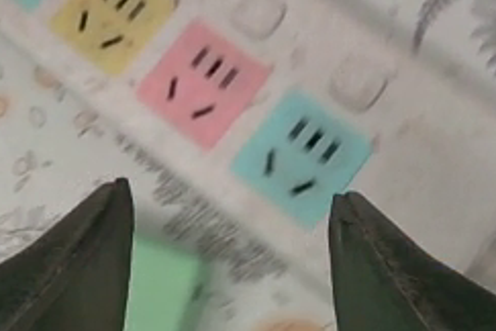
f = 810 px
Suppose the camera were aimed squarely at the long white plastic power strip. Which way, right or left, should it pan to center the pink socket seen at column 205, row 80?
[A] right [B] left
B
If you packed items into a bag while scanning the picture left to right, would the pink socket go in after the long white plastic power strip?
[A] yes [B] no
B
